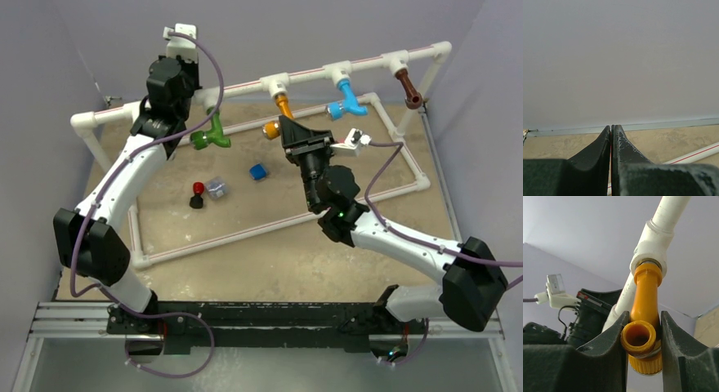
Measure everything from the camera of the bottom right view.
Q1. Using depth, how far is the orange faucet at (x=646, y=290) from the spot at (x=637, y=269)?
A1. They're about 3.2 centimeters apart.

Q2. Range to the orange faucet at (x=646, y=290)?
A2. Somewhere near 13.9 centimeters.

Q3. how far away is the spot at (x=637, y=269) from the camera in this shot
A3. I'd estimate 16.4 centimeters.

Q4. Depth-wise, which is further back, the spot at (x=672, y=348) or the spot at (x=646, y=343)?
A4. The spot at (x=646, y=343) is the more distant one.

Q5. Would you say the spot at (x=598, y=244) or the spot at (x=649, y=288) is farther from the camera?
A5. Farther: the spot at (x=598, y=244)

